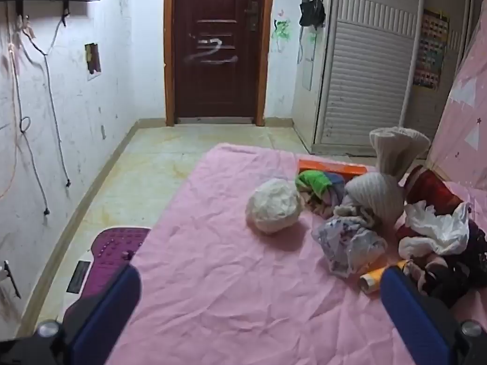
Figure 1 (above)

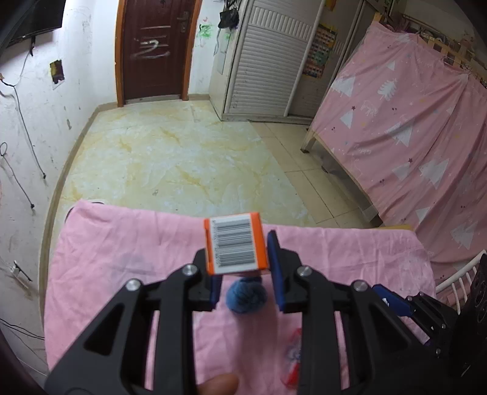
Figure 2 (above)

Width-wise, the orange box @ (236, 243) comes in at 1.0 in.
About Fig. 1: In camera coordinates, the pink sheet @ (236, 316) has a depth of 7.7 in.
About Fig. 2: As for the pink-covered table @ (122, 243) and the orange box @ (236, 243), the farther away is the pink-covered table.
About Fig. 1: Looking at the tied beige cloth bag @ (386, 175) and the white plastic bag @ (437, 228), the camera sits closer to the white plastic bag.
